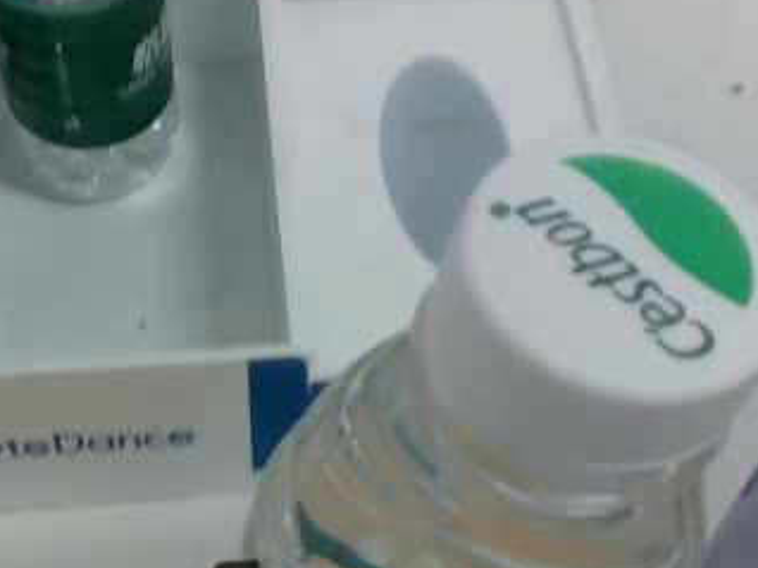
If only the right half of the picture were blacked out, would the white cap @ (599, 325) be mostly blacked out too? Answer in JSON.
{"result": "yes"}
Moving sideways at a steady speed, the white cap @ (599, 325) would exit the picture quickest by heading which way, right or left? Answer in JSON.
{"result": "right"}
